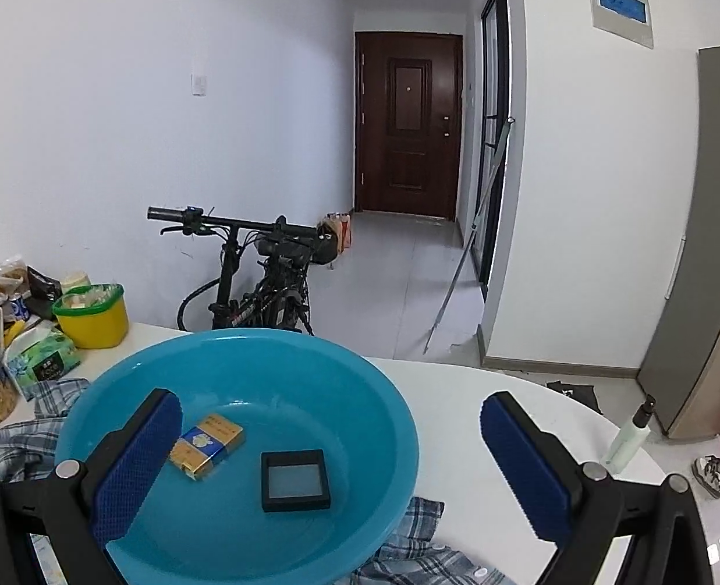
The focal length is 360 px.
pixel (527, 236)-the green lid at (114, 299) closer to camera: The green lid at (114, 299).
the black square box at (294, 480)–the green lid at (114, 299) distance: 18.0 inches.
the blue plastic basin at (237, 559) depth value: 10.0 inches.
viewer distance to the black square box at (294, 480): 13.2 inches.
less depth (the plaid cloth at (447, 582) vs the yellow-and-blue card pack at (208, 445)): The plaid cloth.
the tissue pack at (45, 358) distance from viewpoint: 16.1 inches.
